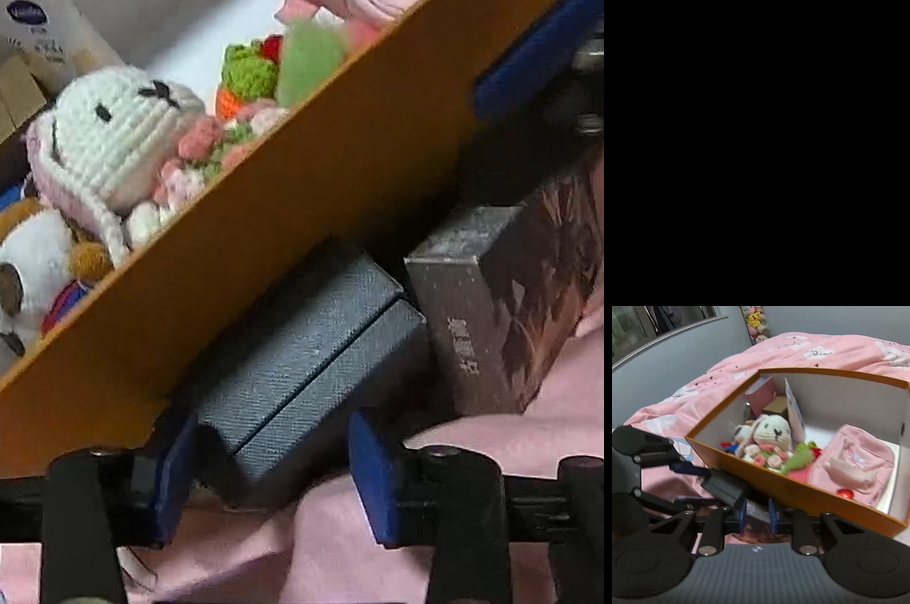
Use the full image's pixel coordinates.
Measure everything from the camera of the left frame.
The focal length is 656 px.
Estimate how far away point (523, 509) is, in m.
0.092
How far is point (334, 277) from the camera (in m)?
0.172
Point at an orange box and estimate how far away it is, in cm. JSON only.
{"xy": [301, 201], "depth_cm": 16.2}
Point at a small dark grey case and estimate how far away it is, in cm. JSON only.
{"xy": [301, 358], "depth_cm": 16.4}
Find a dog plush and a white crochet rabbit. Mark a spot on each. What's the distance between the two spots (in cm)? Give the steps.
Dog plush: pixel (31, 271), depth ≈ 22.0 cm
White crochet rabbit: pixel (119, 140), depth ≈ 20.7 cm
Gap in the image plane ≈ 5.5 cm
Depth gap = 22.0 - 20.7 = 1.3 cm
Total distance = sqrt(gap in the image plane^2 + depth gap^2) = sqrt(5.5^2 + 1.3^2) = 5.7 cm
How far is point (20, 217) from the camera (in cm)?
23.1
